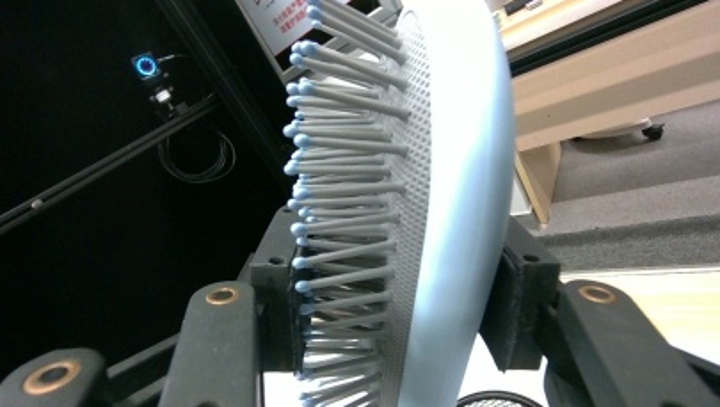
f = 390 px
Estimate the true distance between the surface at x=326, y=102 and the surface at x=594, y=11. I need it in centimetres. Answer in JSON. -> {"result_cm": 114}
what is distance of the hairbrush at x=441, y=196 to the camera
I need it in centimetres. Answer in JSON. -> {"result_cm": 7}
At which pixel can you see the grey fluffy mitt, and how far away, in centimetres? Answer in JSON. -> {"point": null, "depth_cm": null}
